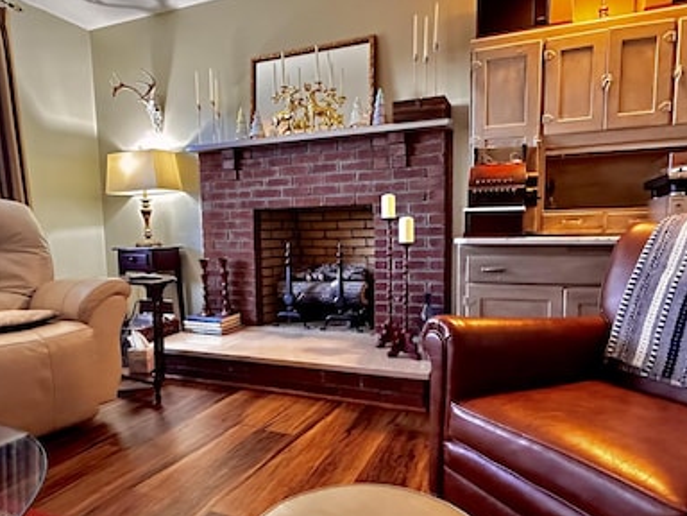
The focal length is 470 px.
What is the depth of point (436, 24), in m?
2.705
